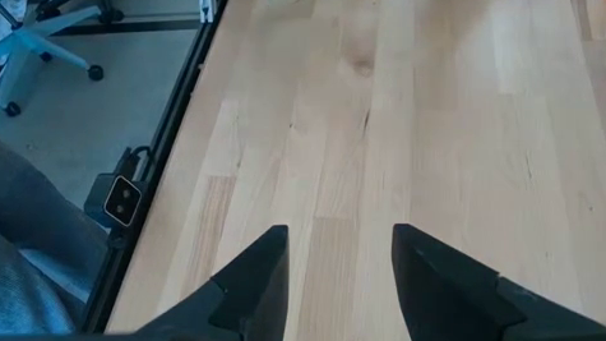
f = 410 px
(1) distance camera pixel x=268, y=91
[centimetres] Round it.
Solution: ~52cm
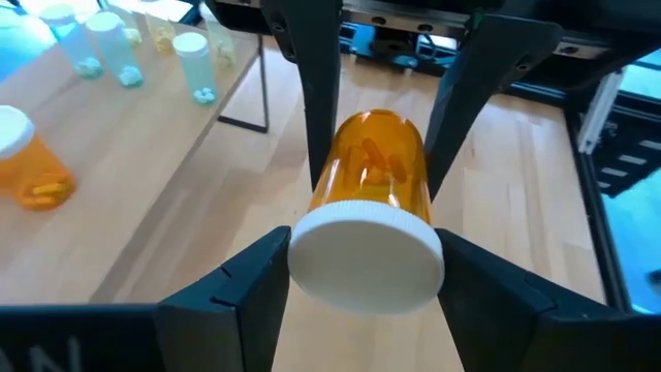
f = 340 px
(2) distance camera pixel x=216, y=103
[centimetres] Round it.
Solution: ~33cm
